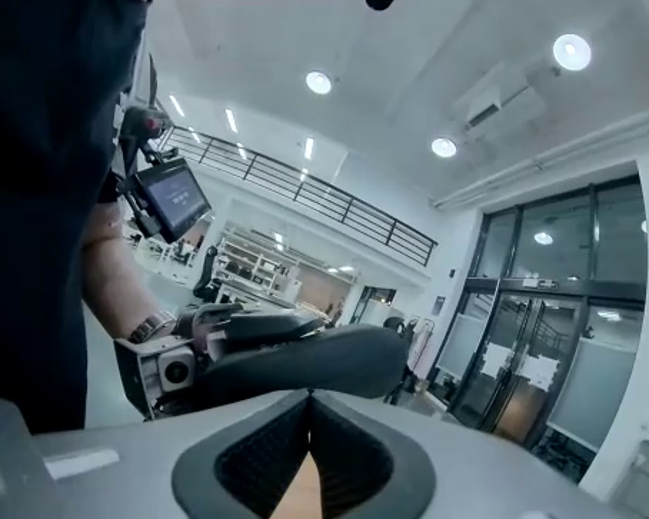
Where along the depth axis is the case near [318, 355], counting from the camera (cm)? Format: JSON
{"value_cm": 12.3}
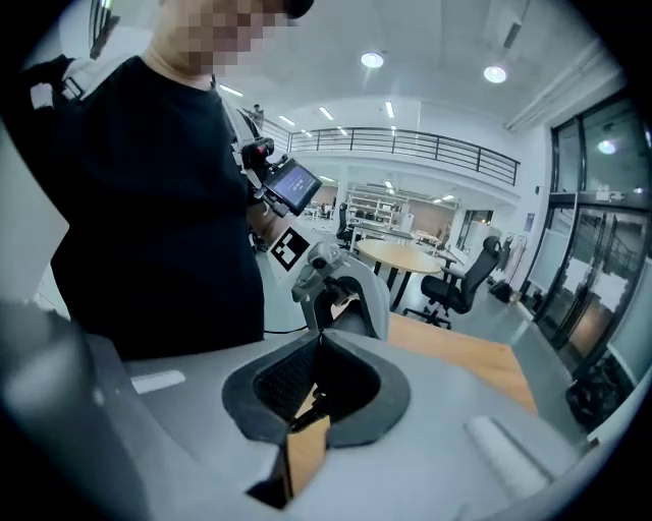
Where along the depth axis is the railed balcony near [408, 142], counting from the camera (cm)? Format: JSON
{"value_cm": 312.9}
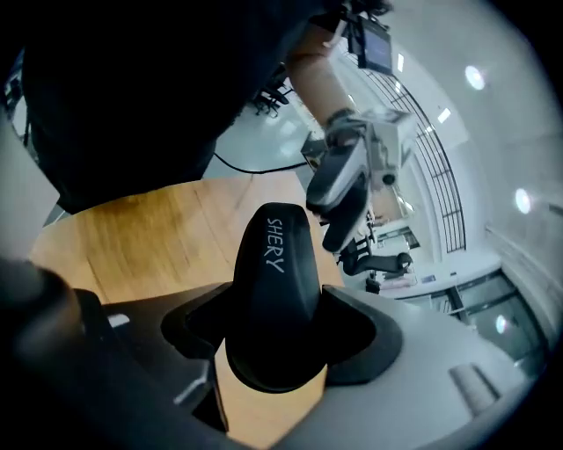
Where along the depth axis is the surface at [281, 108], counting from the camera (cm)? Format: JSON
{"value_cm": 303.6}
